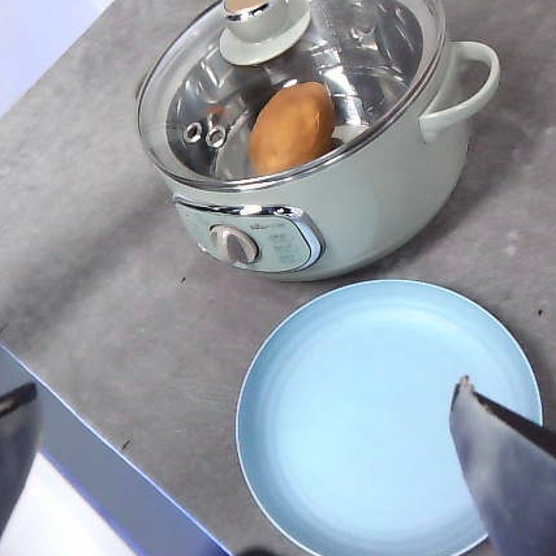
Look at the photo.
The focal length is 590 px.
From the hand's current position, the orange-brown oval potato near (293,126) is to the right.
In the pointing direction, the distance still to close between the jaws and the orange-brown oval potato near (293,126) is 34.7 centimeters.
